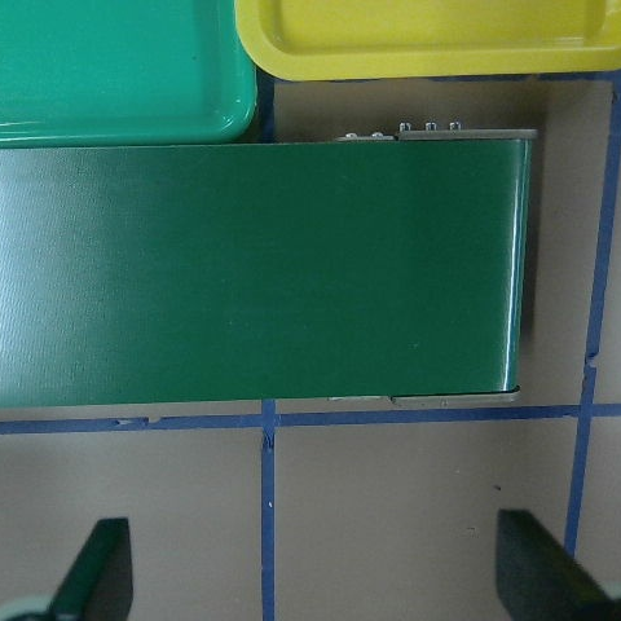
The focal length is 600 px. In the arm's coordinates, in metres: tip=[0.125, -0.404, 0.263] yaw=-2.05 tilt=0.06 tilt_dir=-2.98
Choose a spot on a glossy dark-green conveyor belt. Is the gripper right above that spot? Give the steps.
Glossy dark-green conveyor belt: at (131, 274)
Spot straight below the gripper: (274, 356)
Error right in the image ≈ -0.081 m
Error up in the image ≈ 0.050 m
Image right, in the arm's axes = (cos(yaw), sin(yaw)) = (cos(-2.05), sin(-2.05)) = (-0.461, -0.887)
Image up, in the arm's axes = (-sin(yaw), cos(yaw)) = (0.887, -0.461)
Move = error right · image right + error up · image up = -0.081 · (-0.461, -0.887) + 0.050 · (0.887, -0.461) = (0.082, 0.049) m
New position = tip + move = (0.125, -0.404) + (0.082, 0.049) = (0.207, -0.355) m
Distance to move = √(0.082² + 0.049²) = 0.096 m
Lined up (within 0.02 m)? 0.096 ≥ 0.02, so no
